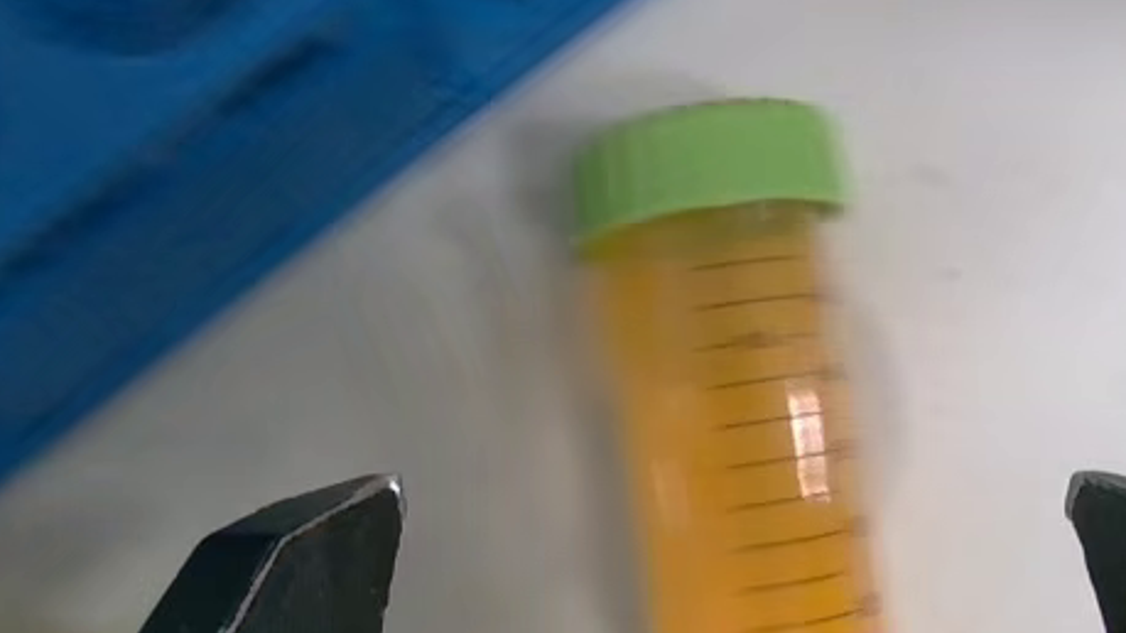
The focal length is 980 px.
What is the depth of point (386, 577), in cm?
9.6
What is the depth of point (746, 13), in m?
0.15
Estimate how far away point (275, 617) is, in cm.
7.1
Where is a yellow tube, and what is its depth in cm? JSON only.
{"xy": [761, 567], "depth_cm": 12.6}
